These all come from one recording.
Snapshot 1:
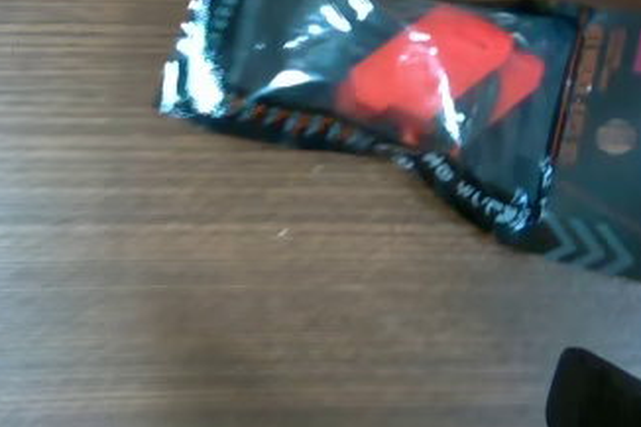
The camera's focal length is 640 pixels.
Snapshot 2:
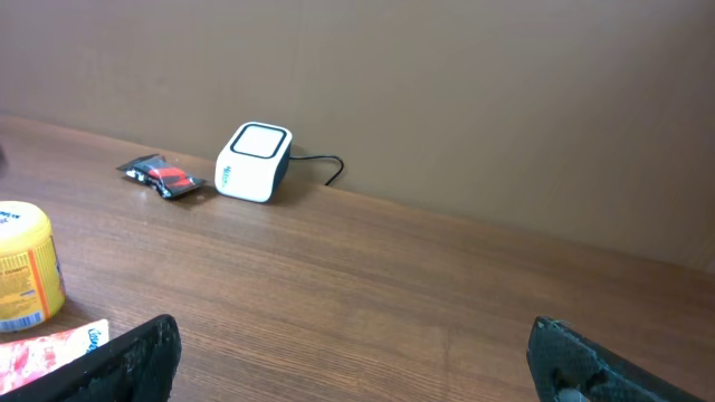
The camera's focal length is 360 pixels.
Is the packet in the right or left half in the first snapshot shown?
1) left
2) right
2

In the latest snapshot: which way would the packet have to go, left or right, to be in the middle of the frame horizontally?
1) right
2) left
1

